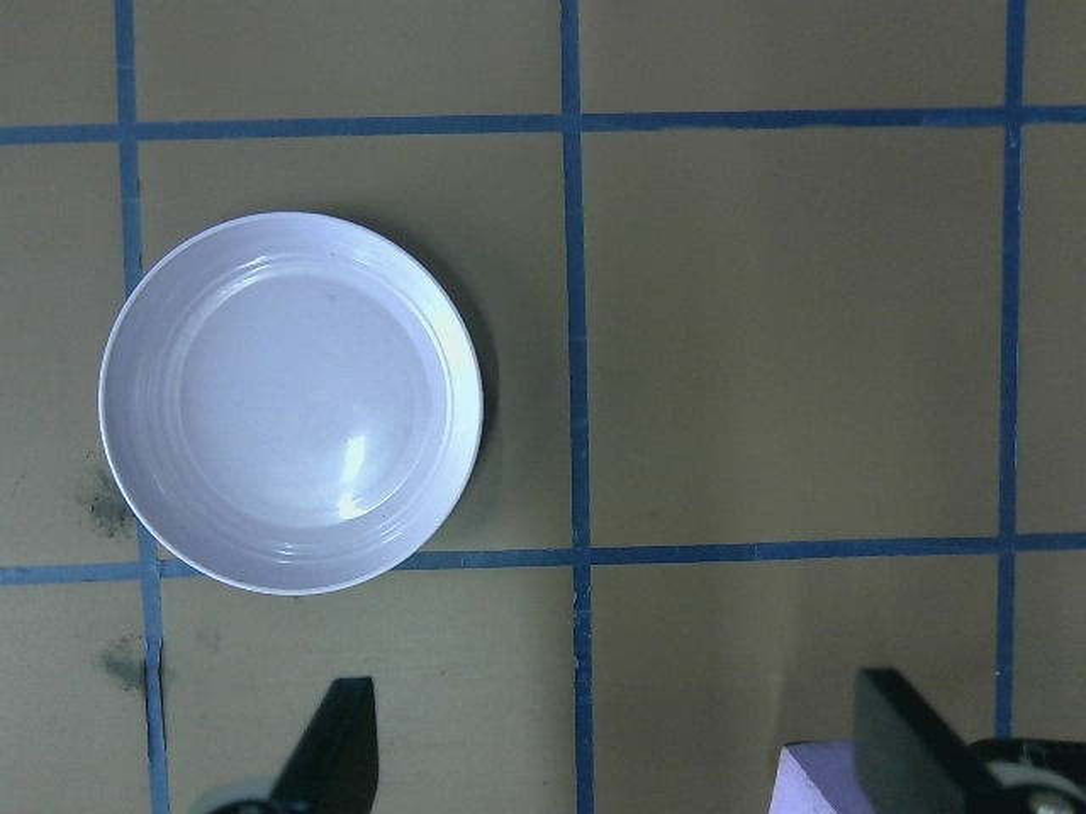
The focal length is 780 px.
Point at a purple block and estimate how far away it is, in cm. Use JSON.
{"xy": [834, 784], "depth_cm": 40.1}
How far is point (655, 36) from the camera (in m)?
0.426
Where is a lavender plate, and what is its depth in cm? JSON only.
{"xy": [291, 402], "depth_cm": 43.1}
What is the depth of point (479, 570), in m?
0.439
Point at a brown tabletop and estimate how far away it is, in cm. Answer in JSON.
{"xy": [781, 340], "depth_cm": 43.5}
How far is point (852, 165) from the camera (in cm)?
43.1
